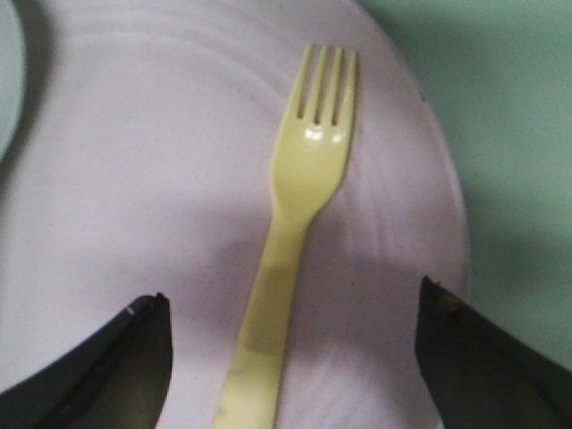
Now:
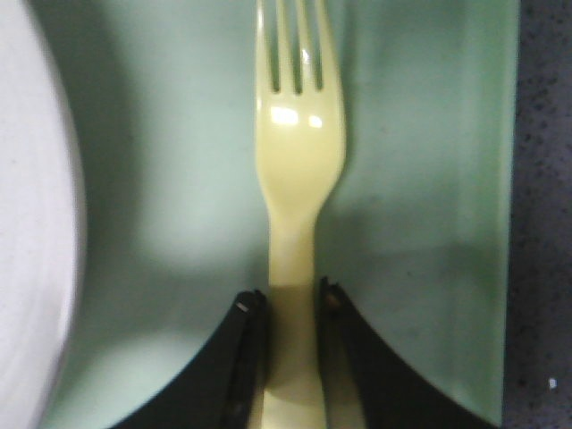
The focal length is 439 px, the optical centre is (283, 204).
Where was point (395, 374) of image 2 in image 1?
on the gripper
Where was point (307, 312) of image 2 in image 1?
moved
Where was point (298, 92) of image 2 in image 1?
moved
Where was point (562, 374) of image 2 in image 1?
out of view
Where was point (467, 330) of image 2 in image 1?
out of view
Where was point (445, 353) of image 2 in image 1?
out of view
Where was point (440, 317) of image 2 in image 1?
out of view
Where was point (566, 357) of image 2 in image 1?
out of view
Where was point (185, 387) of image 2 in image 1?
on the gripper
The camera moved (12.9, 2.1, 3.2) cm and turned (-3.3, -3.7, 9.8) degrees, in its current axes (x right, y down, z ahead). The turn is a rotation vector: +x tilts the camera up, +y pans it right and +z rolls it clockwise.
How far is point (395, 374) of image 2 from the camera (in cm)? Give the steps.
Match in image 1: it moves with the camera, so can't triangulate
Depth ≈ 7.4 cm
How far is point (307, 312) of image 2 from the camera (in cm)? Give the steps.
Match in image 1: it moved, so can't triangulate
Depth ≈ 11.5 cm
